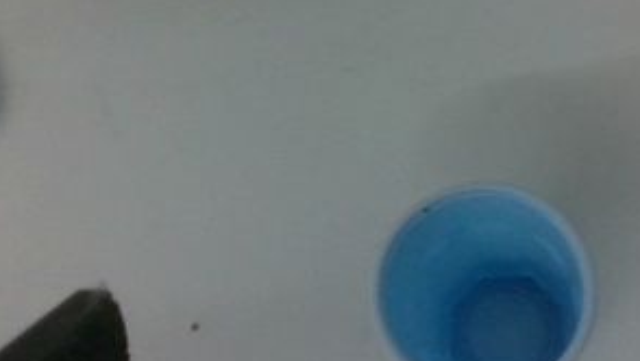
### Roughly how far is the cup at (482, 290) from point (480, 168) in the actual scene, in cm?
Measured point to point, the cup at (482, 290) and point (480, 168) are 5.6 cm apart.

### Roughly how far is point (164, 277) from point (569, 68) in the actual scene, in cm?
Measured point to point, point (164, 277) and point (569, 68) are 19.5 cm apart.

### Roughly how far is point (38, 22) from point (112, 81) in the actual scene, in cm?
Measured point to point, point (38, 22) and point (112, 81) are 6.0 cm apart.

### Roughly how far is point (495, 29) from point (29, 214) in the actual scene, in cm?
Measured point to point, point (495, 29) and point (29, 214) are 22.7 cm apart.

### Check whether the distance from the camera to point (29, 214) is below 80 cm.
yep

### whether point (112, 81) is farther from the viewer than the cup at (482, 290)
yep

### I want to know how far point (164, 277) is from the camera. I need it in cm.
Looking through the camera, point (164, 277) is about 42.8 cm away.

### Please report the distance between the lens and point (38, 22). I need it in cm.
Point (38, 22) is at a depth of 50.2 cm.

